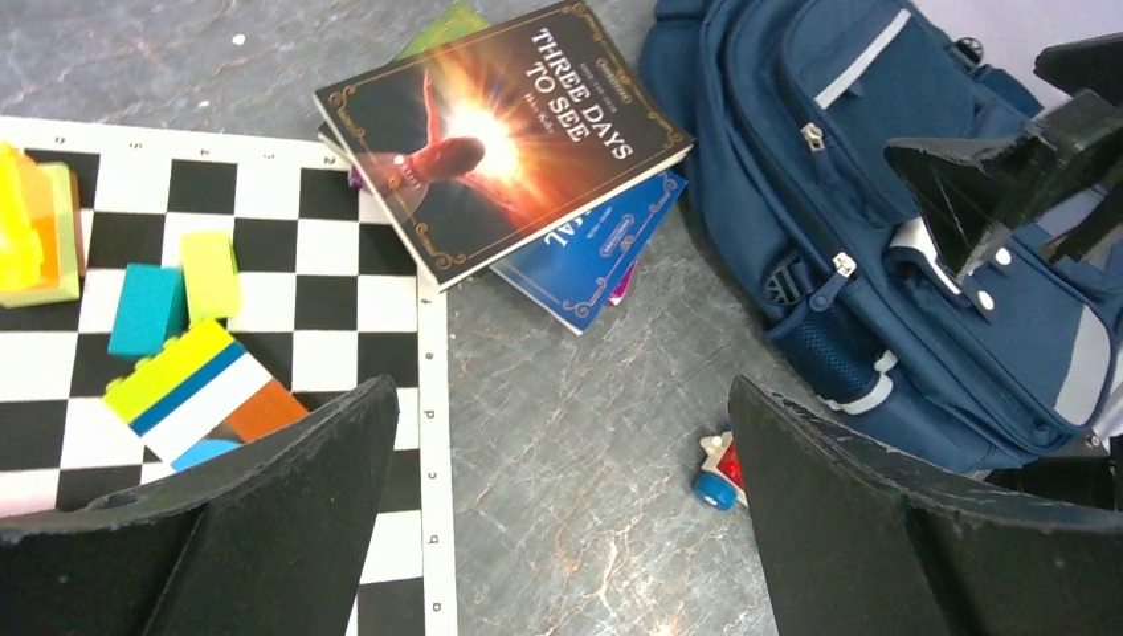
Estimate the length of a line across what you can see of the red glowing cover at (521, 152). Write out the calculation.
Actual size ≈ 14.4 cm
Opposite edges: (459, 39), (560, 223)
Apparent size = sqrt((560 - 459)^2 + (223 - 39)^2) = 210 px
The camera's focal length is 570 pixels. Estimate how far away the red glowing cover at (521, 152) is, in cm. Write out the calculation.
Distance from the camera = focal length * actual size / apparent size = 570 * 14.4 / 210 = 39.1 cm
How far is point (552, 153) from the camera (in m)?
0.38
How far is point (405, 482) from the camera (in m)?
0.34
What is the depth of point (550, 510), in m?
0.37
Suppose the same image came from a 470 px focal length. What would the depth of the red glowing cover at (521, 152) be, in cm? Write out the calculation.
Distance from the camera = focal length * actual size / apparent size = 470 * 14.4 / 210 = 32.2 cm
